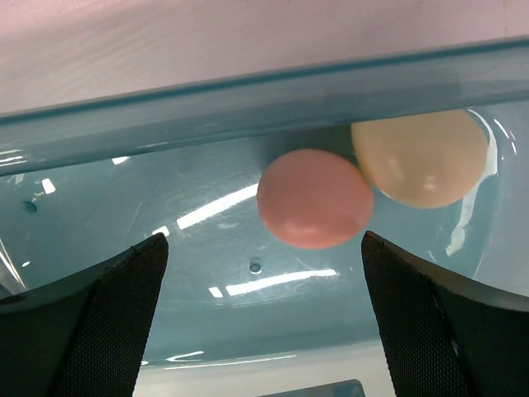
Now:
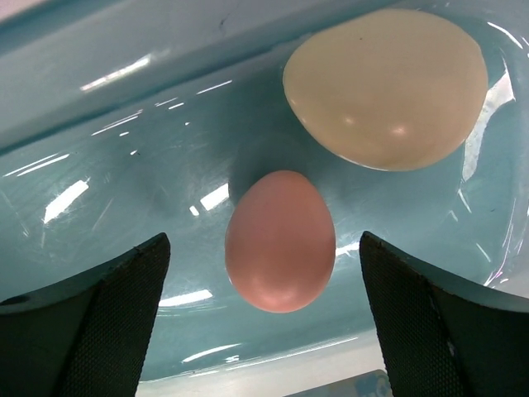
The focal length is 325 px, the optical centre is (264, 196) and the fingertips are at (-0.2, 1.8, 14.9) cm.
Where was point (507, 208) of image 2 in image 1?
[477, 254]
